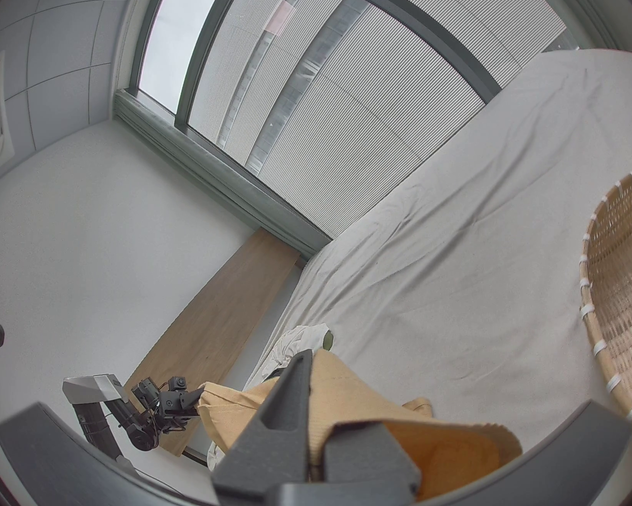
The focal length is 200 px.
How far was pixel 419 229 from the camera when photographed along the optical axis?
1.836 feet

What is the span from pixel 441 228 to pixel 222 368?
113.2 cm

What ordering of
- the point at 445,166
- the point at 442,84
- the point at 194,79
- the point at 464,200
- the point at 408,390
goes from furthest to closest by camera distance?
1. the point at 194,79
2. the point at 442,84
3. the point at 445,166
4. the point at 464,200
5. the point at 408,390

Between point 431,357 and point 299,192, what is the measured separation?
4.384 feet

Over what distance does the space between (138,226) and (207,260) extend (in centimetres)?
53.9

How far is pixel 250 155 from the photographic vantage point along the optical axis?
4.500ft

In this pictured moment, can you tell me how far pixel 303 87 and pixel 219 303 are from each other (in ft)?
4.50

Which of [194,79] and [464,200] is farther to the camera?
[194,79]

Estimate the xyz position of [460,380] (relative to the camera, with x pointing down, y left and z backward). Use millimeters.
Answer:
(181, -205, -215)

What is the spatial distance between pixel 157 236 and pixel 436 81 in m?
1.88

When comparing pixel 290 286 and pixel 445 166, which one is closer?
pixel 445 166

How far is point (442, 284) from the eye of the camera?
1.200ft

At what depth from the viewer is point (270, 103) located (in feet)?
3.55

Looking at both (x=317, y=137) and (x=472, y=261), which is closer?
(x=472, y=261)

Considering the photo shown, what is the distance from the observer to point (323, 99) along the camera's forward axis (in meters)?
0.98

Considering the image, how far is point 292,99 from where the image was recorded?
3.387 ft

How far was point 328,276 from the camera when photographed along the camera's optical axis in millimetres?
956

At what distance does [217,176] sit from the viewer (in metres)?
1.32

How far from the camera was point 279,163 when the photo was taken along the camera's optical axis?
134.0 centimetres

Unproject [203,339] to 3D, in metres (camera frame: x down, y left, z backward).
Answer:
(0.462, 0.596, -0.922)

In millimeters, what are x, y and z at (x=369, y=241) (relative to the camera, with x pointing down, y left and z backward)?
(-51, -233, -846)

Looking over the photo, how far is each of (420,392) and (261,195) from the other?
1.39m

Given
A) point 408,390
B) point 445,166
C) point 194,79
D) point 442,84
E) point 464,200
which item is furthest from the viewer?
point 194,79
